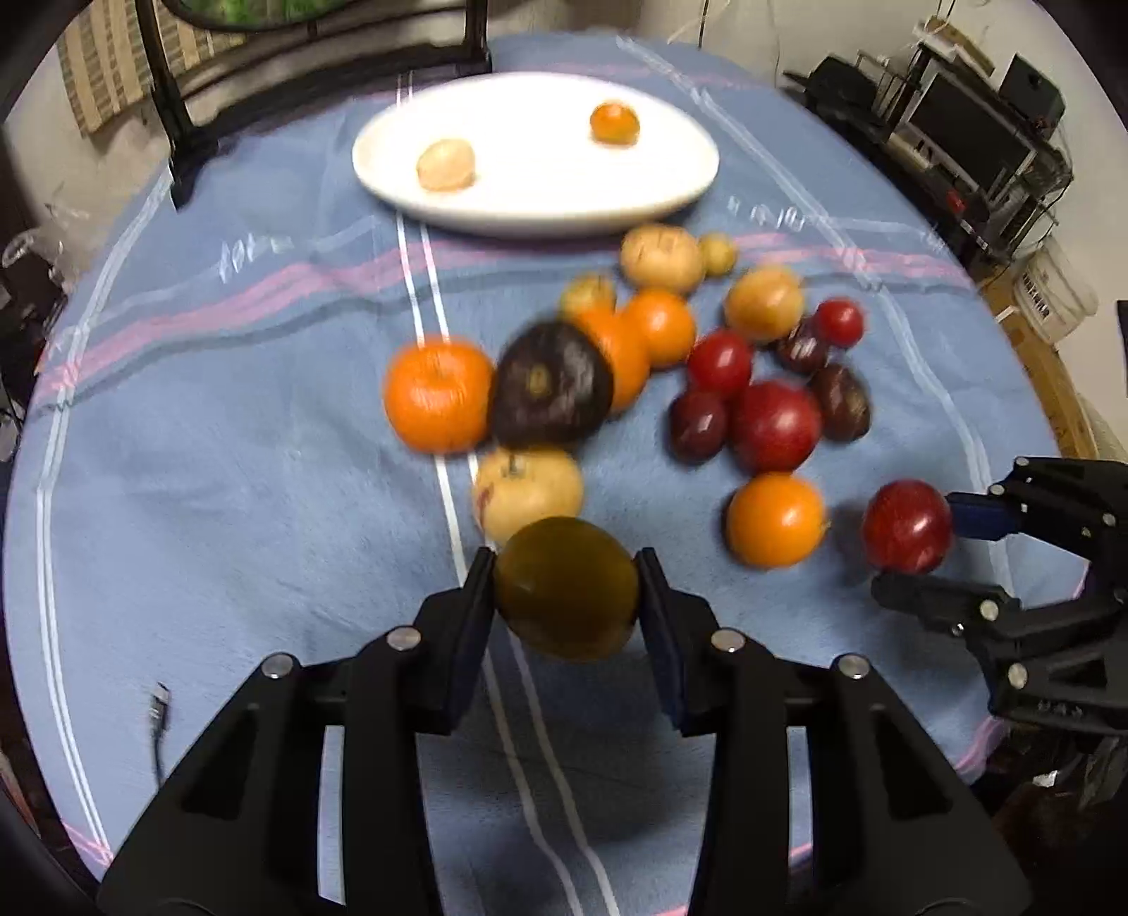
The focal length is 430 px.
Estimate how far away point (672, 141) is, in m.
0.27
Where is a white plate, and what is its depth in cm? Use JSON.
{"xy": [546, 180], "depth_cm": 24.9}
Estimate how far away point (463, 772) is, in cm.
11.9
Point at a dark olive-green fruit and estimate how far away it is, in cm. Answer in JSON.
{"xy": [565, 583], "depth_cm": 9.7}
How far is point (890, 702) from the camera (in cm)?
4.8
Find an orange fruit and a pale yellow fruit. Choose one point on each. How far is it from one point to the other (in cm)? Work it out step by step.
Orange fruit: at (436, 382), depth ≈ 14.7 cm
Pale yellow fruit: at (519, 487), depth ≈ 14.1 cm
Offset in the image plane ≈ 4.7 cm
Depth offset = 14.7 − 14.1 = 0.6 cm
Distance = √(offset in the image plane² + depth offset²) = √(4.7² + 0.6²) = 4.7 cm
